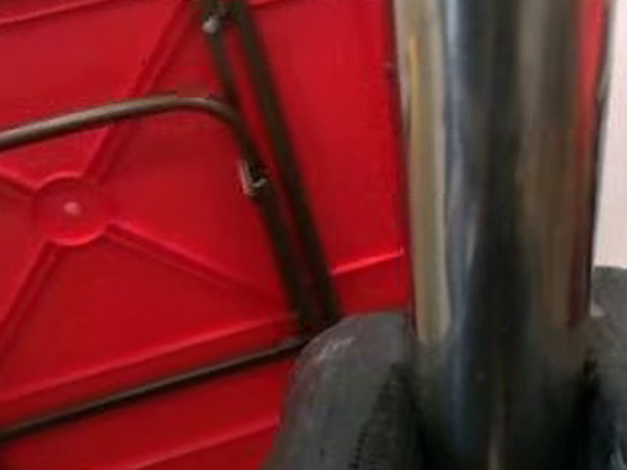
Which of these is closer to the viewer: pixel (355, 50) or pixel (215, 327)?
pixel (355, 50)
Which of these is closer to the viewer: pixel (76, 421) or pixel (520, 28)?
pixel (520, 28)
Which of these is closer to the viewer: pixel (279, 122) or pixel (281, 315)?
pixel (279, 122)
Tell me the distance between the camera and pixel (295, 257). [millimetres]
approx. 776 millimeters
Pixel (295, 257) is how far from pixel (355, 50) in millimetres?
approx. 202 millimeters
what's the real distance pixel (281, 315) to pixel (279, 122)
[millimetres]
approx. 216 millimeters
